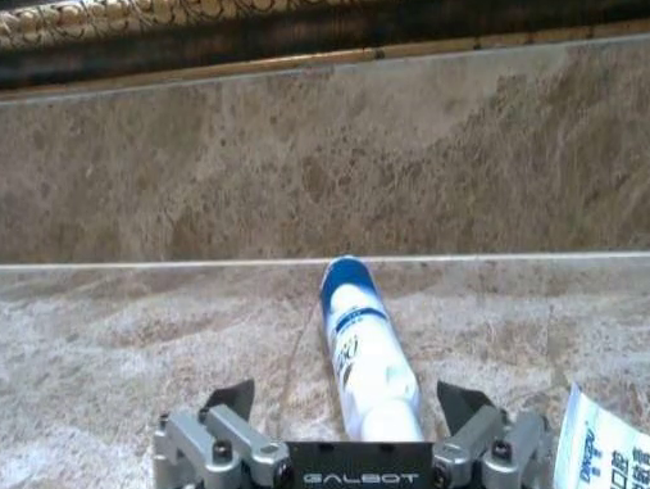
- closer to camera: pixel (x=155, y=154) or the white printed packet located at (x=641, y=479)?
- the white printed packet located at (x=641, y=479)
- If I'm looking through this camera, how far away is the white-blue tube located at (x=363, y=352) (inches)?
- 8.3 in
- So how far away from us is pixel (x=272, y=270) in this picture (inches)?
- 14.2 in
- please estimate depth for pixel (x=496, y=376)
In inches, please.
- 9.4 in
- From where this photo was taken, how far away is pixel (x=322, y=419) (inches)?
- 9.0 in
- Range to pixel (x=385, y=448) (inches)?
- 5.2 in
